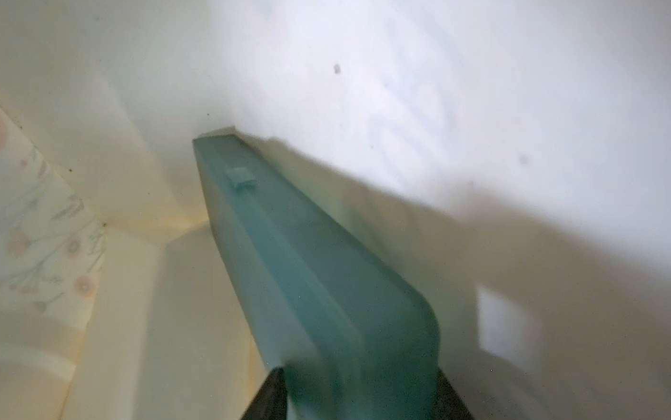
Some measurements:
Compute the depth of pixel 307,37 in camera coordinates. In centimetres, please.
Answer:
Approximately 7.9 centimetres.
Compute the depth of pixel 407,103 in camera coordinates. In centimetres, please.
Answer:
Approximately 6.2 centimetres.
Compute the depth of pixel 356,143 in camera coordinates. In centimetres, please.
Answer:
Approximately 8.2 centimetres.
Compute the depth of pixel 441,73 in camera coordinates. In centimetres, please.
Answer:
Approximately 5.3 centimetres.
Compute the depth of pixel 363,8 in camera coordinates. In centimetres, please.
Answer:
Approximately 5.9 centimetres.
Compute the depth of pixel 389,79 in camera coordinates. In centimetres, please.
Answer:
Approximately 6.2 centimetres.
